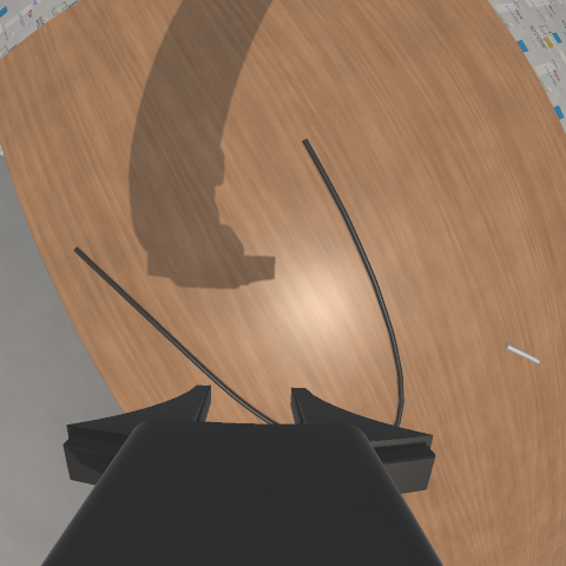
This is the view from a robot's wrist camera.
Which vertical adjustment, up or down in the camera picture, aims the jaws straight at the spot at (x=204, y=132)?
Up.
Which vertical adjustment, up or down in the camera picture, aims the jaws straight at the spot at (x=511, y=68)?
Up.
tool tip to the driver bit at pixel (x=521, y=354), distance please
31.9 cm.
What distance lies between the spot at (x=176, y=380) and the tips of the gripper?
19.0 cm.
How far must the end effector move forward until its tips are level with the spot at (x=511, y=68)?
15.0 cm.
